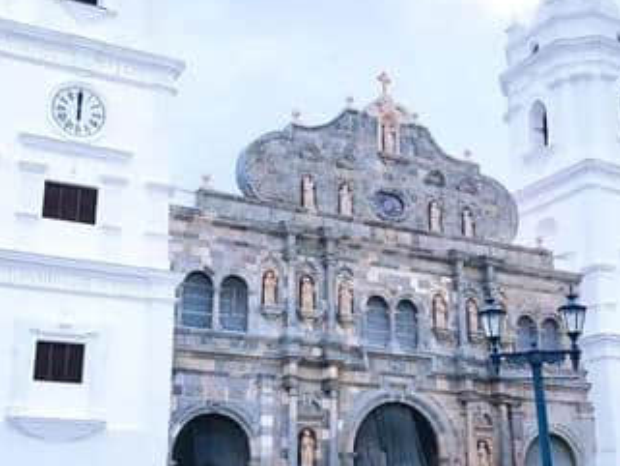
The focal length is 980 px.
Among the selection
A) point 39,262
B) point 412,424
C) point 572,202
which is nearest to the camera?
point 39,262

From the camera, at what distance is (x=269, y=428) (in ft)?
81.7

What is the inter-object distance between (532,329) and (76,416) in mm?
14952

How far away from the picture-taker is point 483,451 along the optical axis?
2808cm

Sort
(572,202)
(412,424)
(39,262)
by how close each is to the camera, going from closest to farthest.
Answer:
(39,262) < (412,424) < (572,202)

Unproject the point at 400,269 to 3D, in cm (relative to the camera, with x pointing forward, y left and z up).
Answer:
(2859, -267, -108)

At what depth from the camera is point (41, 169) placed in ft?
77.1

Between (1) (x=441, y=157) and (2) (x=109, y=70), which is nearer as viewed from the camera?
(2) (x=109, y=70)

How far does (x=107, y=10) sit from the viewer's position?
25.6 metres

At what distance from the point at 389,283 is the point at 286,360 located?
441 centimetres

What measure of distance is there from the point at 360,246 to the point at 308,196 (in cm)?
209

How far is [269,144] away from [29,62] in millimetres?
7171

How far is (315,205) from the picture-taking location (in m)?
28.3

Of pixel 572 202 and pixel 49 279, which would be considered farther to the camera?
pixel 572 202

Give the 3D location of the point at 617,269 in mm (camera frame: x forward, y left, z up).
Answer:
(31347, -9966, -1192)

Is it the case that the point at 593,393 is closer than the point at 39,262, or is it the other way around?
the point at 39,262

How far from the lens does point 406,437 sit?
90.1 ft

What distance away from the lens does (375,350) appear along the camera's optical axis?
27.2 m

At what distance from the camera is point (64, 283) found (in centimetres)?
2283

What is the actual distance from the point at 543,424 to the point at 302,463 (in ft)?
37.6

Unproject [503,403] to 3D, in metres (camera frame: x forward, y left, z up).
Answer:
(28.34, -5.64, -4.96)

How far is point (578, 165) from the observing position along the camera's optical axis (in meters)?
32.0

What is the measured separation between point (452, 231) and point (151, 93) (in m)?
10.5
